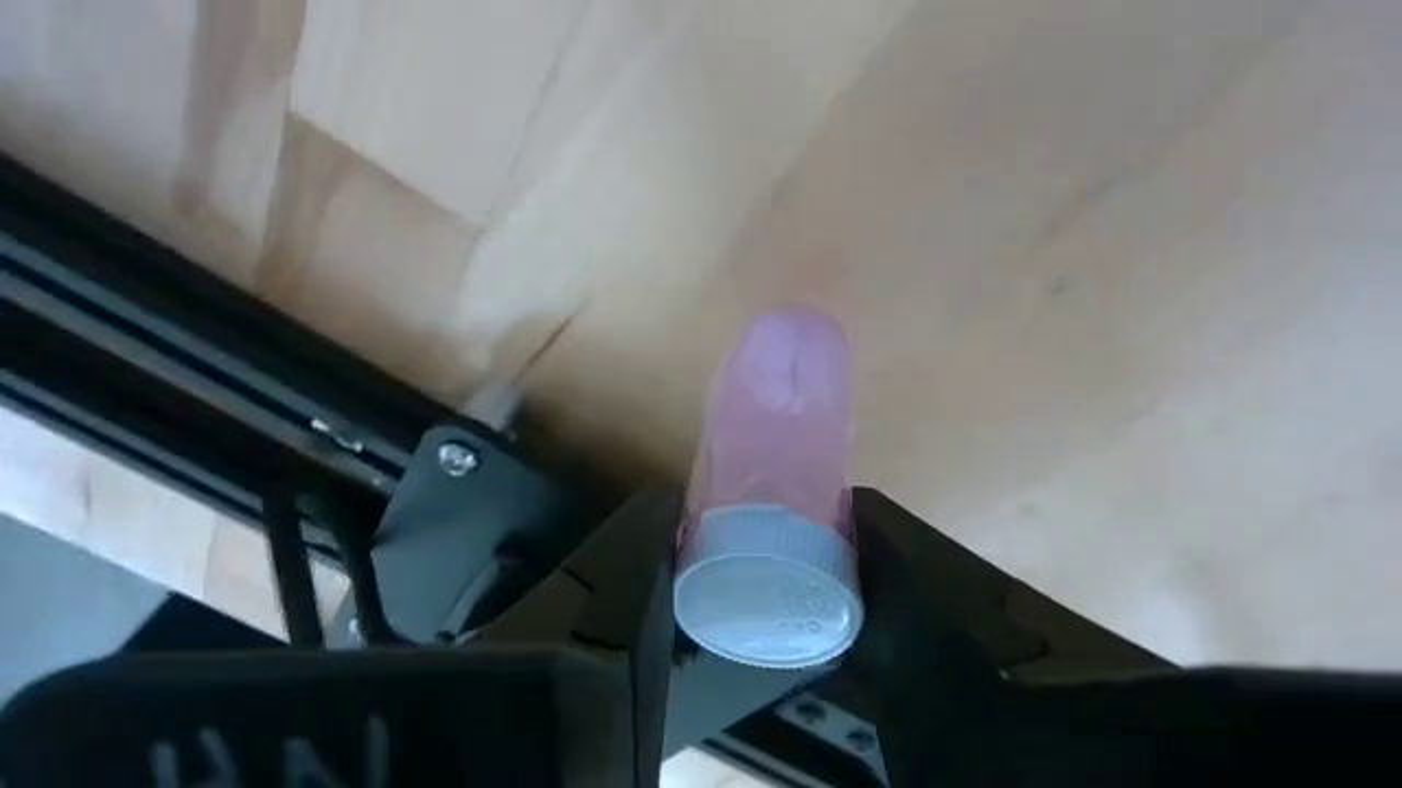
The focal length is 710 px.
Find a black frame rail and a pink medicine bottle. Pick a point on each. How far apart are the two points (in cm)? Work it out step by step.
Black frame rail: at (132, 307), depth ≈ 17.5 cm
Pink medicine bottle: at (767, 493), depth ≈ 9.7 cm
Difference across the image ≈ 15.6 cm
Depth difference = 17.5 - 9.7 = 7.8 cm
Distance = sqrt(difference across the image^2 + depth difference^2) = sqrt(15.6^2 + 7.8^2) = 17.4 cm
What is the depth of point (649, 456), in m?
0.200
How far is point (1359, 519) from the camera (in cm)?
16.3
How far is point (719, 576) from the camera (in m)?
0.092
